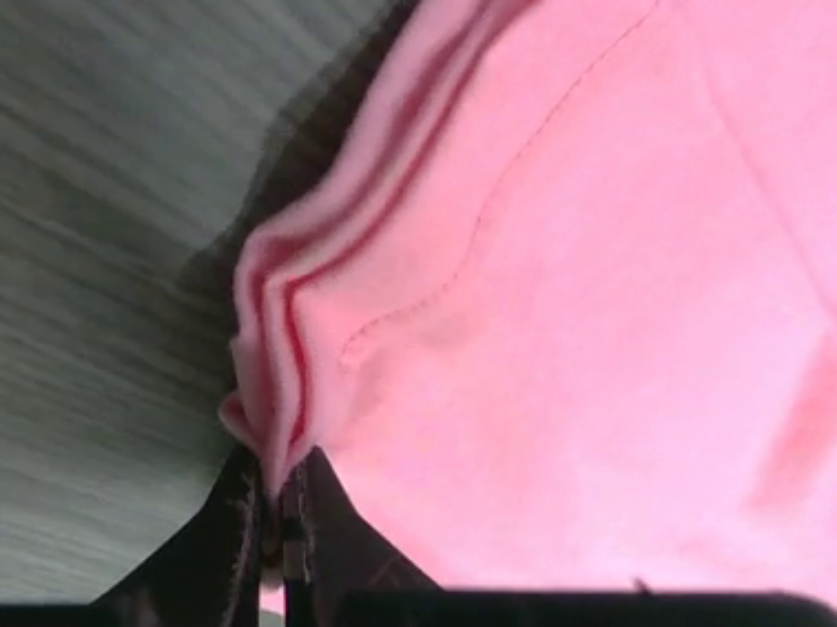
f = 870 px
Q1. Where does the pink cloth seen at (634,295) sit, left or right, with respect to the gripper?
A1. right

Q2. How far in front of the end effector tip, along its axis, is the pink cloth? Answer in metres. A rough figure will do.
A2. 0.03

